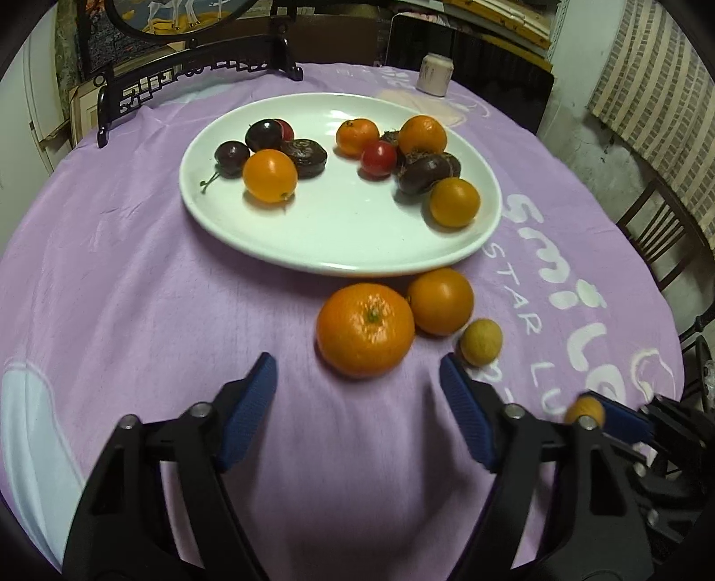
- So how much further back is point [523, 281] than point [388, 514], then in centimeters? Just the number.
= 9.4
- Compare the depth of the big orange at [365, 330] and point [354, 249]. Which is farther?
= point [354, 249]
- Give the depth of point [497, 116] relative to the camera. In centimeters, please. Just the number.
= 42.2
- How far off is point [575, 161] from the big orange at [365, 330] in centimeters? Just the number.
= 169.8
